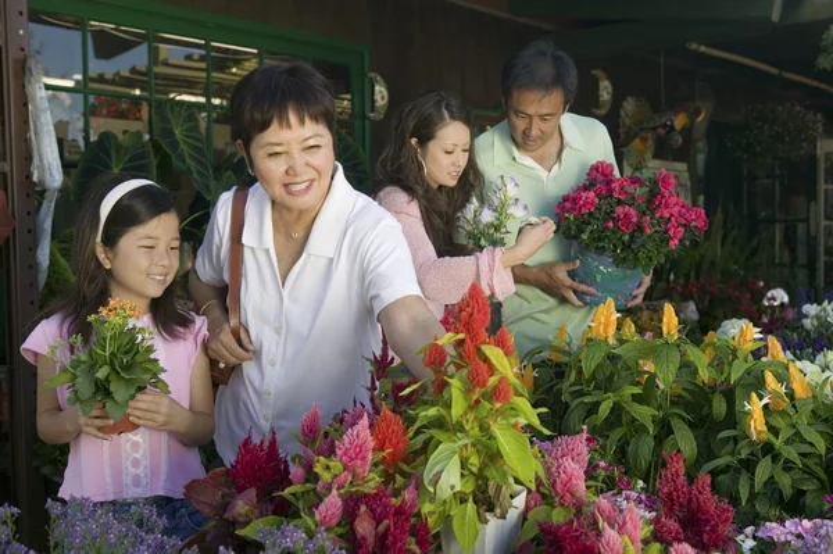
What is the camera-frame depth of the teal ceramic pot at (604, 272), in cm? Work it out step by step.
Edge pixels: (573, 246), (644, 276)
Physical size parallel to the image plane ~ 26.9 cm
Size in the image = sqrt((644 - 573)**2 + (276 - 246)**2) = 77 px
Focal length ~ 1020 px
Distance = focal length * physical size / size in the image = 1020 * 26.9 / 77 = 356.3 cm
